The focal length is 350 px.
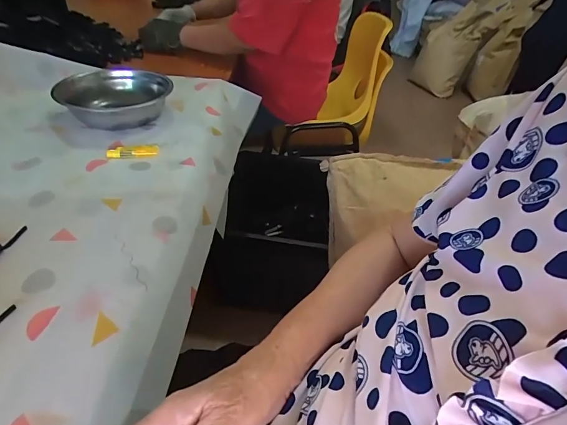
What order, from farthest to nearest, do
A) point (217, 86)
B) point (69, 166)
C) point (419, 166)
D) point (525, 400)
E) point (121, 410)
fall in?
1. point (217, 86)
2. point (419, 166)
3. point (69, 166)
4. point (121, 410)
5. point (525, 400)

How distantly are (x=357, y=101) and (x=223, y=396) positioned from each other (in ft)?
4.041

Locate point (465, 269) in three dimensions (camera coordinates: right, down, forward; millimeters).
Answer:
(111, 35, 216)

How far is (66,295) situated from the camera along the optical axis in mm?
364

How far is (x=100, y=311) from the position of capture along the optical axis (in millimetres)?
349

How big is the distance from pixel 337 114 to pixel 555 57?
0.774 metres

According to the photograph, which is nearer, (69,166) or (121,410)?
(121,410)

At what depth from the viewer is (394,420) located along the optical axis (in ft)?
0.674

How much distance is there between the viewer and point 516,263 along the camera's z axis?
186 mm

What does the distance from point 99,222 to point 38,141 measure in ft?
0.826

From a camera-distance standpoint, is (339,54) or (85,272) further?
(339,54)

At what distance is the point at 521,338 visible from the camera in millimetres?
164

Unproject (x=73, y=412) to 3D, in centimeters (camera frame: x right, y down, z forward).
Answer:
(-16.7, 15.9, 28.1)

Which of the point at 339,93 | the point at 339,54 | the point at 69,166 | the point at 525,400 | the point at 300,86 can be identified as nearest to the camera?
the point at 525,400

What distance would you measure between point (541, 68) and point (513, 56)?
3.502 feet

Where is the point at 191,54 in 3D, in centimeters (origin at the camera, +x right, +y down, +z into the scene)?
(-26.1, -44.8, 100.0)

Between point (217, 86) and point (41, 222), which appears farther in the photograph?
point (217, 86)

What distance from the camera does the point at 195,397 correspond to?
0.769ft

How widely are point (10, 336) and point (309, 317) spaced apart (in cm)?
28.0

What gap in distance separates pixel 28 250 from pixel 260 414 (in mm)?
338

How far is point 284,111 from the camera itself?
1.108 meters

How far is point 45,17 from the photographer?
1006mm

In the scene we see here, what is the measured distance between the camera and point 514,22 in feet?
6.980
